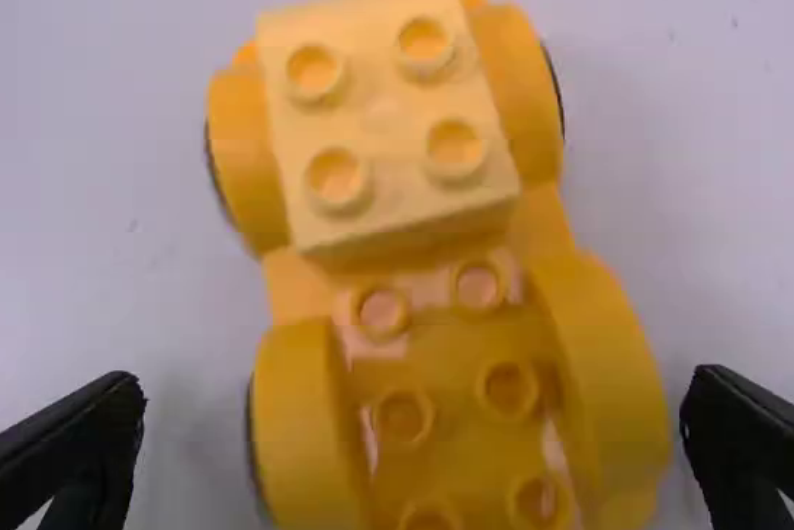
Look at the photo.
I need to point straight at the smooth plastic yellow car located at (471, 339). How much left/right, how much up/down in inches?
right 0.3 in, up 0.6 in
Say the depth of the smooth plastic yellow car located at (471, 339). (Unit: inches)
~3.4 in
